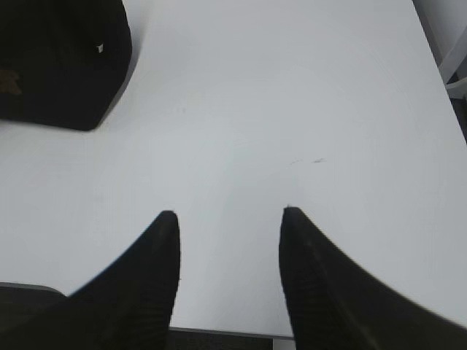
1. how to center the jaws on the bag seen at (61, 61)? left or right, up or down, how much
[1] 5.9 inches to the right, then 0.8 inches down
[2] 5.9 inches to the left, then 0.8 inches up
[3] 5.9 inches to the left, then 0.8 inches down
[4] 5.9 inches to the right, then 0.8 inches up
2
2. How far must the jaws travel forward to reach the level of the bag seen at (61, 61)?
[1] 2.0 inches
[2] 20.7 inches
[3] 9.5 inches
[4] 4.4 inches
3
